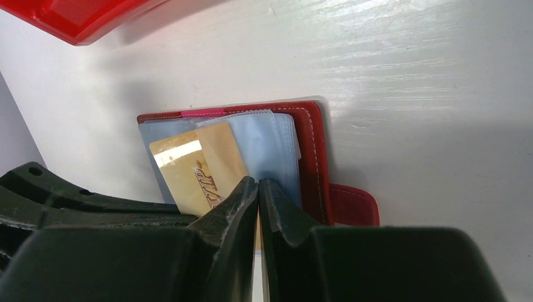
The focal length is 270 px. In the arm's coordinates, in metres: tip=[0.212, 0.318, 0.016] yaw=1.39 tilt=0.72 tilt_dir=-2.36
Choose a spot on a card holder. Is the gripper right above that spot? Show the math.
Card holder: at (312, 163)
Going straight down, the gripper lands at: (269, 176)
Offset right in the image ≈ 0.029 m
Offset up in the image ≈ 0.021 m
Image right, in the arm's axes = (cos(yaw), sin(yaw)) = (cos(1.39), sin(1.39)) = (0.180, 0.984)
Image up, in the arm's axes = (-sin(yaw), cos(yaw)) = (-0.984, 0.180)
Move = offset right * image right + offset up * image up = 0.029 * (0.180, 0.984) + 0.021 * (-0.984, 0.180) = (-0.015, 0.032) m
Target = tip + move = (0.212, 0.318) + (-0.015, 0.032) = (0.197, 0.350) m
Length of the move = sqrt((-0.015)^2 + 0.032^2) = 0.035 m
Lined up (within 0.02 m)? 0.035 >= 0.02, so no
